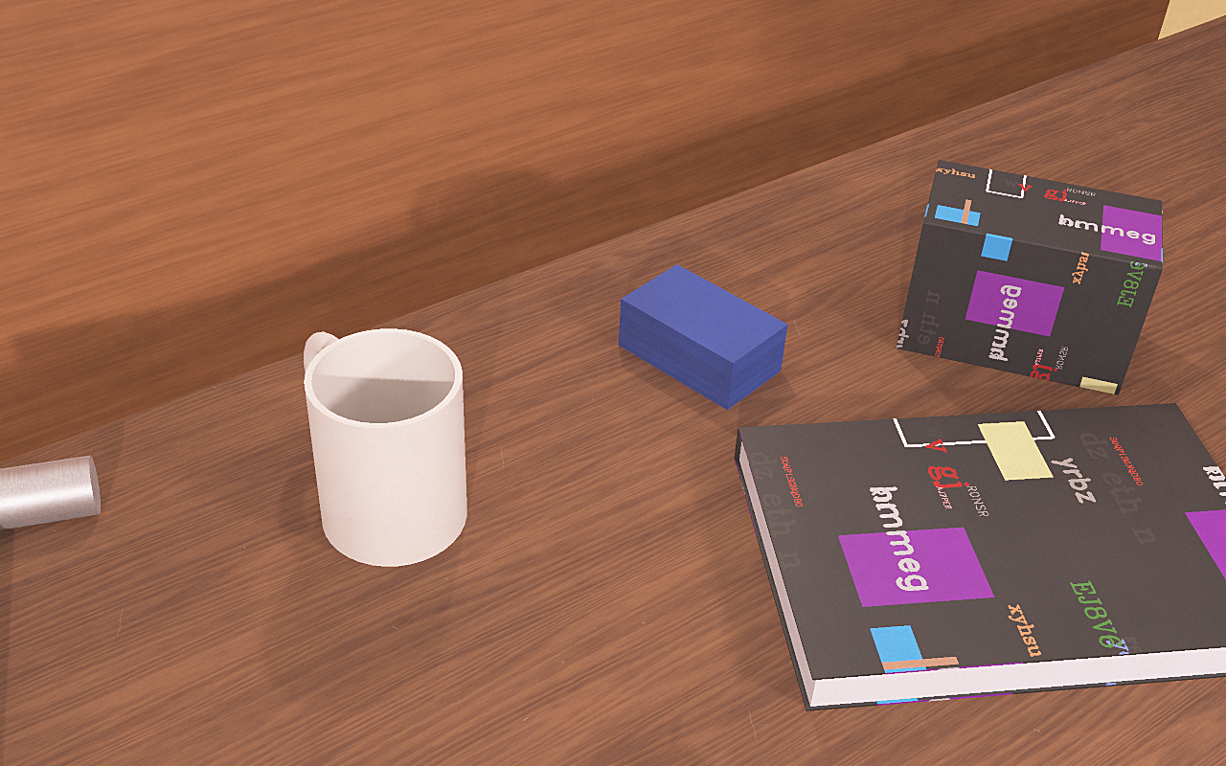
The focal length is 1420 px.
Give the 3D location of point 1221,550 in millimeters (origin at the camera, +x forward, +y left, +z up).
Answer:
(626, -269, -74)

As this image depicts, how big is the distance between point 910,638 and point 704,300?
0.228 metres

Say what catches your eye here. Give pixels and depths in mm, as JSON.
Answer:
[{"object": "box", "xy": [1033, 276], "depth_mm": 710}, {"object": "block", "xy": [702, 335], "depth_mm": 714}]

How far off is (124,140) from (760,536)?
50.1 centimetres

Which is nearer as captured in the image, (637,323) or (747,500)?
(747,500)

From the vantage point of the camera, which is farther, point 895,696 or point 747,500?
point 747,500

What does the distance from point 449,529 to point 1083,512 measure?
0.286 metres

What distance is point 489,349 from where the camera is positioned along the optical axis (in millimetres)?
747

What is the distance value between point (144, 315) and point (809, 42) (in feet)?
1.981

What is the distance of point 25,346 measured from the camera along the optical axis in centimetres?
93.3

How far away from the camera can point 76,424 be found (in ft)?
3.250

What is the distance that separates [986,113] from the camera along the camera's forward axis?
0.968 meters

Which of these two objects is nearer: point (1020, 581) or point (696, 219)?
point (1020, 581)

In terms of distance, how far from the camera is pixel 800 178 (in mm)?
893

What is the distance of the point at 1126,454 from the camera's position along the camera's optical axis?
2.205ft

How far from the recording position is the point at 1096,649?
579mm

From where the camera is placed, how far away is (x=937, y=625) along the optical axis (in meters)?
0.585

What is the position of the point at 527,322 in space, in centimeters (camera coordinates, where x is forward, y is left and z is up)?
(76.7, 4.6, 3.3)
